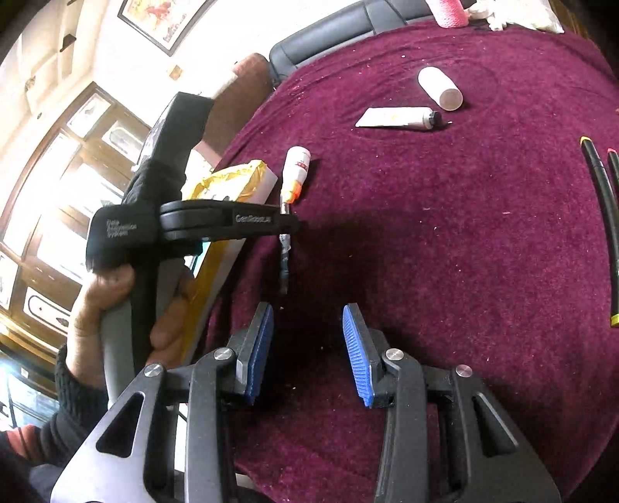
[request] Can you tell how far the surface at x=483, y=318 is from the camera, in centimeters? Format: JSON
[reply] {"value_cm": 10.1}
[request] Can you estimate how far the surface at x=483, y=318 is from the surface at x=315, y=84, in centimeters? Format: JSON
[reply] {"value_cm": 52.8}
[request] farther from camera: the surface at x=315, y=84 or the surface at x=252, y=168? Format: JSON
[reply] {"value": "surface at x=315, y=84"}
